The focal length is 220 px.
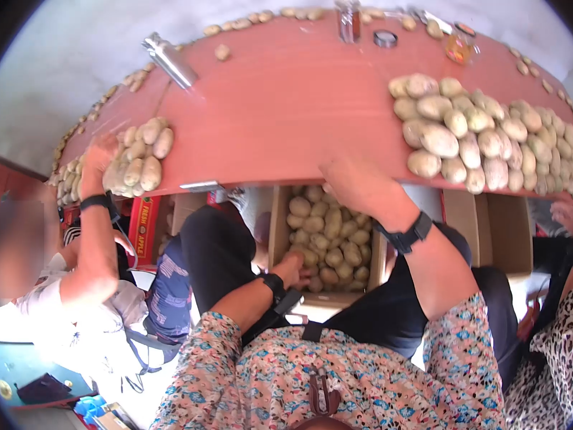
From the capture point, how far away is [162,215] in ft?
2.866

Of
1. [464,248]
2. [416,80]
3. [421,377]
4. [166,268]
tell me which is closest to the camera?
[421,377]

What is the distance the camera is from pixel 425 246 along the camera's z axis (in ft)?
0.754

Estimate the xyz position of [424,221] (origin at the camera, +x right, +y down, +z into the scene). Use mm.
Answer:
(172, 5, 236)

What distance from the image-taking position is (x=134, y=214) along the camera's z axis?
0.750 m

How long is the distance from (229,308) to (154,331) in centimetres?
37.1

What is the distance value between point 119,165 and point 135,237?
380 mm

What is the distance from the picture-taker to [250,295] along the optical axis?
1.241ft

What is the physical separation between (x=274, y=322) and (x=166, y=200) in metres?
0.776

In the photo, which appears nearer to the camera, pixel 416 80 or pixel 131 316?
pixel 416 80

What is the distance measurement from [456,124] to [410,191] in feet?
1.685

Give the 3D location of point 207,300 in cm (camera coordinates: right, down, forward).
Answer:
(-15.9, 16.7, 39.8)

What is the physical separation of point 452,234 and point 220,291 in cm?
44.1

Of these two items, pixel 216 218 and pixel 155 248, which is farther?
pixel 155 248

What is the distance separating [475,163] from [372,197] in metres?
0.254

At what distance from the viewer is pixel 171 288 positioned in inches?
18.75

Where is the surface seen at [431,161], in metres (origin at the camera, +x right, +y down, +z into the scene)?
(0.251, -0.097, 0.317)

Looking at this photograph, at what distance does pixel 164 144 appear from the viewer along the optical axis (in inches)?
19.82

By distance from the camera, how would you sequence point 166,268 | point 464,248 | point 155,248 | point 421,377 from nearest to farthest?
point 421,377, point 464,248, point 166,268, point 155,248

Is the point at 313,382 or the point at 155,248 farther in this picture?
the point at 155,248

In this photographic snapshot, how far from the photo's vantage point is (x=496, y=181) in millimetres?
268

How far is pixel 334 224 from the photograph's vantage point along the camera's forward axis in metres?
0.577

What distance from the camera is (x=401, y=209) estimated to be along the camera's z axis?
0.780ft
